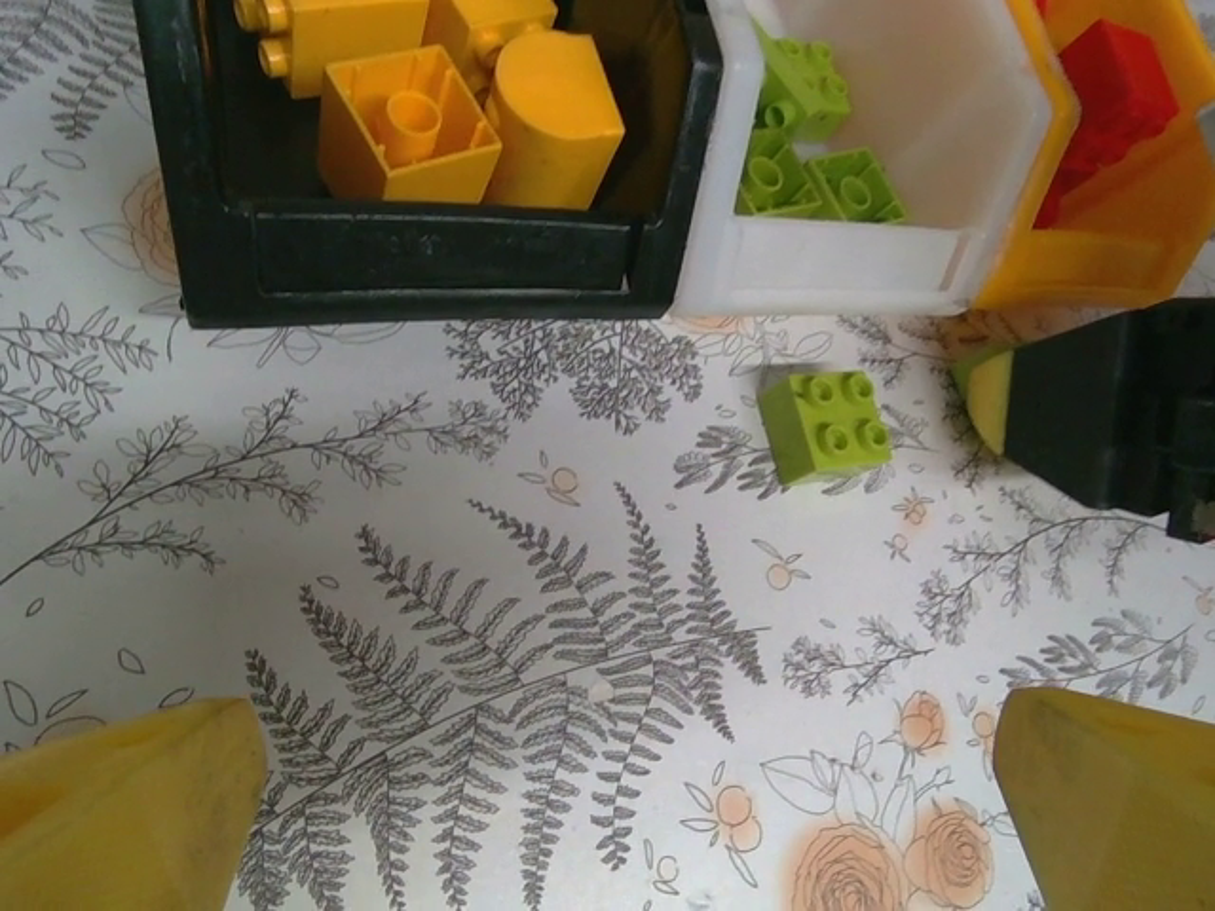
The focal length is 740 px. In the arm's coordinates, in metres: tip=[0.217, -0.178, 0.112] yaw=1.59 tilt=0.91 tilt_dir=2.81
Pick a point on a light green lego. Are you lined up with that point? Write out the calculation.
Light green lego: at (824, 427)
Going straight down, the gripper lands at: (462, 739)
Error right in the picture ≈ 0.100 m
Error up in the picture ≈ 0.088 m
Picture right, in the arm's axes = (cos(yaw), sin(yaw)) = (cos(1.59), sin(1.59)) = (-0.019, 1.000)
Picture up, in the arm's axes = (-sin(yaw), cos(yaw)) = (-1.000, -0.019)
Move = error right × picture right + error up × picture up = 0.100 × (-0.019, 1.000) + 0.088 × (-1.000, -0.019) = (-0.090, 0.098) m
New position = tip + move = (0.217, -0.178) + (-0.090, 0.098) = (0.127, -0.080) m
Distance to move = √((-0.090)² + 0.098²) = 0.133 m
Lined up (within 0.02 m)? 0.133 ≥ 0.02, so no
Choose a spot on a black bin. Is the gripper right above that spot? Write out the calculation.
Black bin: at (272, 251)
Going straight down, the gripper lands at: (462, 739)
Error right in the picture ≈ -0.056 m
Error up in the picture ≈ 0.096 m
Picture right, in the arm's axes = (cos(yaw), sin(yaw)) = (cos(1.59), sin(1.59)) = (-0.019, 1.000)
Picture up, in the arm's axes = (-sin(yaw), cos(yaw)) = (-1.000, -0.019)
Move = error right × picture right + error up × picture up = -0.056 × (-0.019, 1.000) + 0.096 × (-1.000, -0.019) = (-0.095, -0.058) m
New position = tip + move = (0.217, -0.178) + (-0.095, -0.058) = (0.122, -0.236) m
Distance to move = √((-0.095)² + (-0.058)²) = 0.111 m
Lined up (within 0.02 m)? 0.111 ≥ 0.02, so no
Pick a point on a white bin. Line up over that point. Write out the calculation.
White bin: at (952, 105)
Going straight down, the gripper lands at: (462, 739)
Error right in the picture ≈ 0.146 m
Error up in the picture ≈ 0.205 m
Picture right, in the arm's axes = (cos(yaw), sin(yaw)) = (cos(1.59), sin(1.59)) = (-0.019, 1.000)
Picture up, in the arm's axes = (-sin(yaw), cos(yaw)) = (-1.000, -0.019)
Move = error right × picture right + error up × picture up = 0.146 × (-0.019, 1.000) + 0.205 × (-1.000, -0.019) = (-0.208, 0.142) m
New position = tip + move = (0.217, -0.178) + (-0.208, 0.142) = (0.009, -0.036) m
Distance to move = √((-0.208)² + 0.142²) = 0.252 m
Already lined up (within 0.02 m)? 0.252 ≥ 0.02, so no
